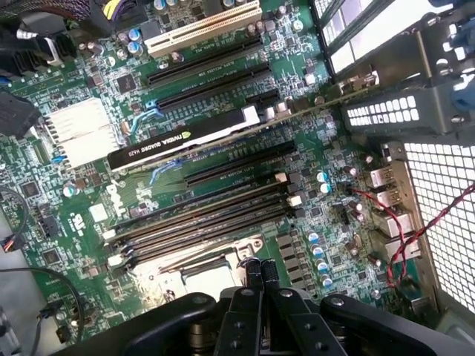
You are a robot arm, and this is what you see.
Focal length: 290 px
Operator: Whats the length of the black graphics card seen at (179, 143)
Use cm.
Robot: 8.7
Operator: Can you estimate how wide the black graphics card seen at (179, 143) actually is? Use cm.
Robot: 1.1
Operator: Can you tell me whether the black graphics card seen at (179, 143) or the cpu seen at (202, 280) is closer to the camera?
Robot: black graphics card
